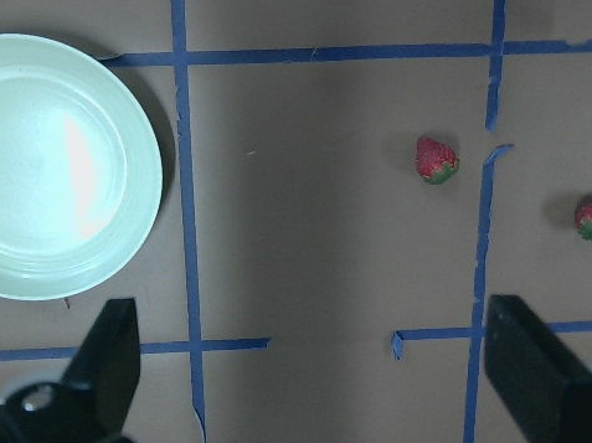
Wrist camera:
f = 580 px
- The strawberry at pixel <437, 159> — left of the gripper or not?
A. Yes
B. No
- B. No
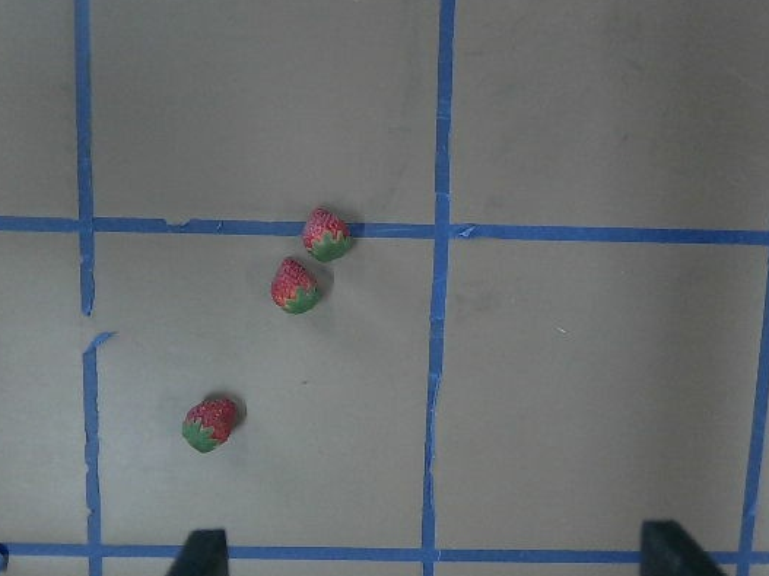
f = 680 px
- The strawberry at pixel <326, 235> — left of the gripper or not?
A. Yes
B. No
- A. Yes
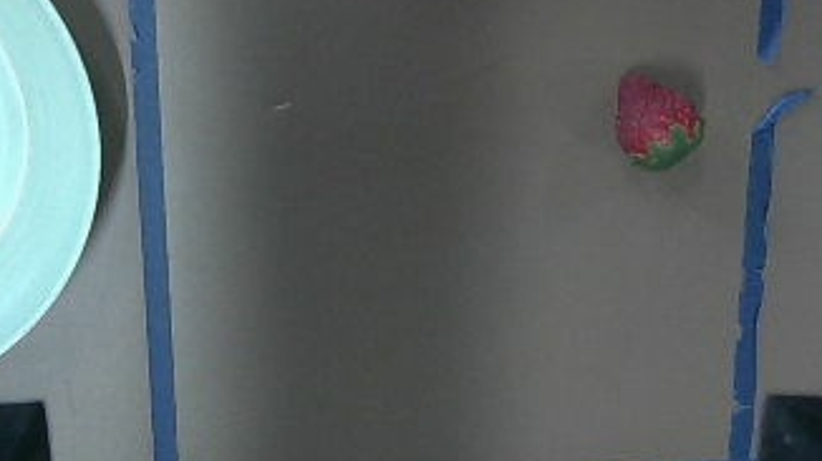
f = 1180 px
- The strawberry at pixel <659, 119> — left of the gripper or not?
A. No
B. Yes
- A. No
